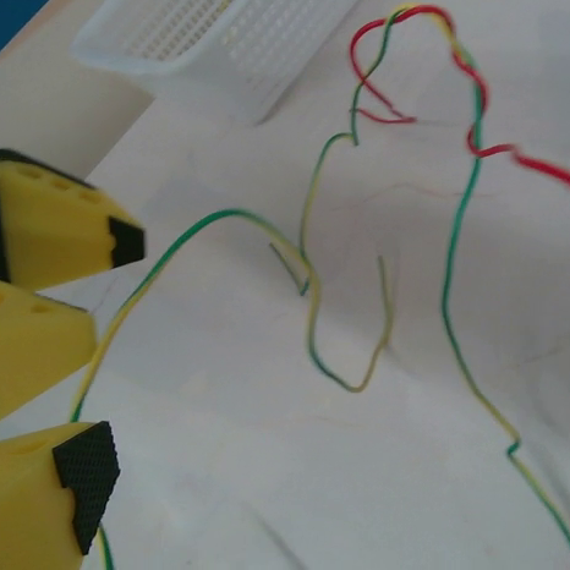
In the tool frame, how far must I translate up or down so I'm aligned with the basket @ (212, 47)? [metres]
Up: 0.065 m.
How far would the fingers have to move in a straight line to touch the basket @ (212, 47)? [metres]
About 0.345 m.
